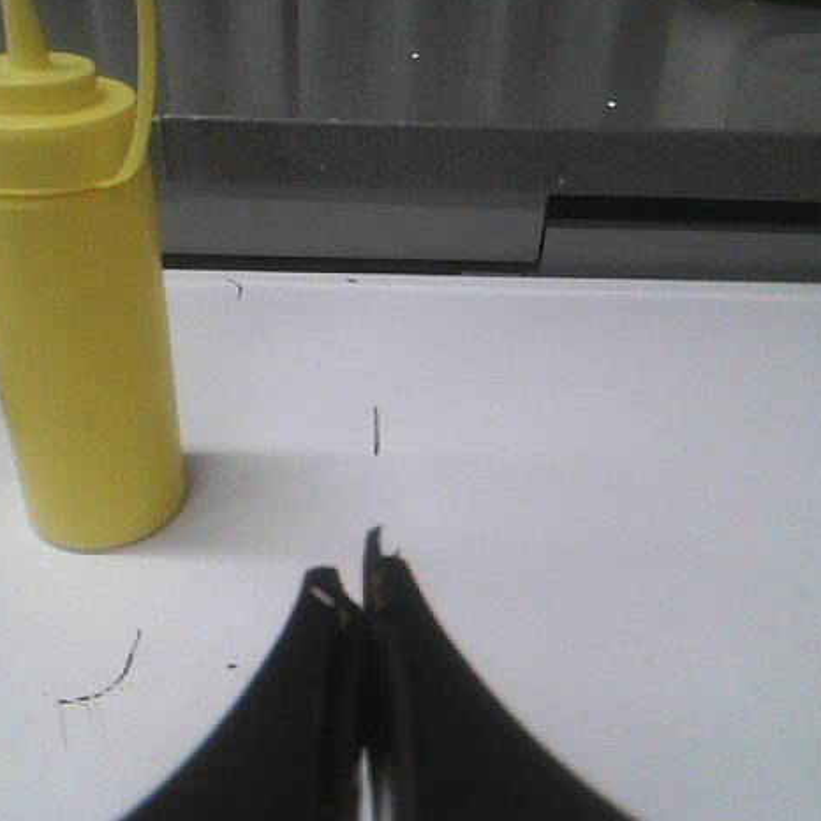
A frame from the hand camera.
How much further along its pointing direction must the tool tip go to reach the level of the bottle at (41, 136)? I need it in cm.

Estimated 15.5 cm.

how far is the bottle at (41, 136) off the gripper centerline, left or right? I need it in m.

0.088 m left or so.

